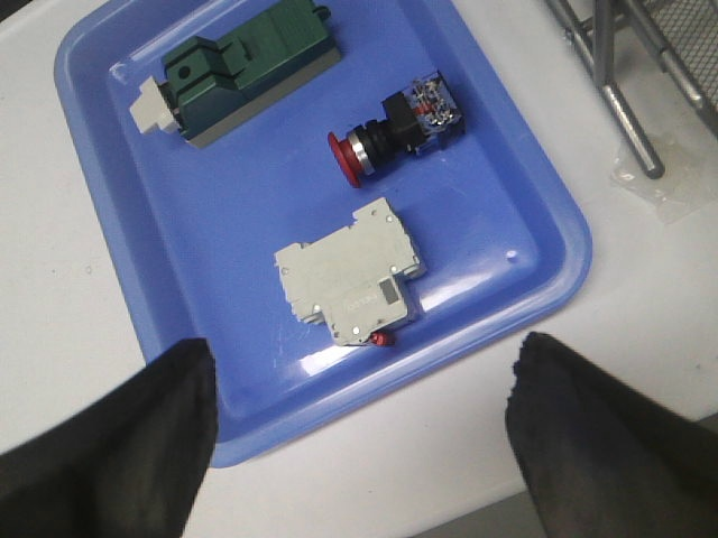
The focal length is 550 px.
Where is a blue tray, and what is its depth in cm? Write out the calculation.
Location: (198, 221)
Opposite edges: (115, 263), (495, 75)
Size in the image = sqrt((495 - 115)^2 + (263 - 75)^2) = 424 px
Actual size: about 26.0 cm
Distance from the camera = focal length * actual size / size in the image = 550 * 26.0 / 424 = 33.7 cm
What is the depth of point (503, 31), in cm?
34.8
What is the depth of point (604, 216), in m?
0.31
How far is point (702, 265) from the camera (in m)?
0.29
